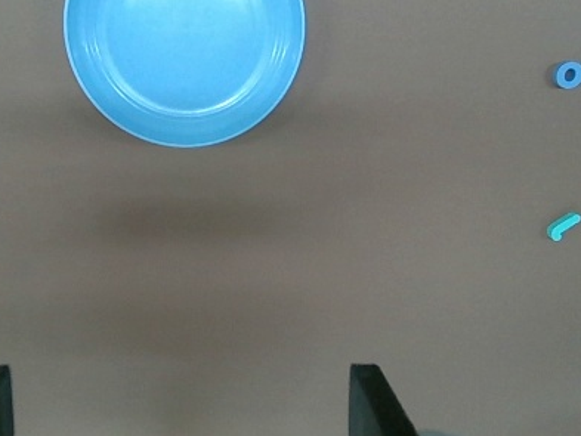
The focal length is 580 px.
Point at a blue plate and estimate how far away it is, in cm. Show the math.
Position in the image: (187, 24)
Edges: (64, 24), (303, 24)
Size in pixels = 303 - 64 = 239 px
Actual size ~ 19.7 cm
Depth = focal length * actual size / size in pixels = 580 * 19.7 / 239 = 47.8 cm
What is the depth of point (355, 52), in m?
0.50
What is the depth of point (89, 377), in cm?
58.0
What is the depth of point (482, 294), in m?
0.57
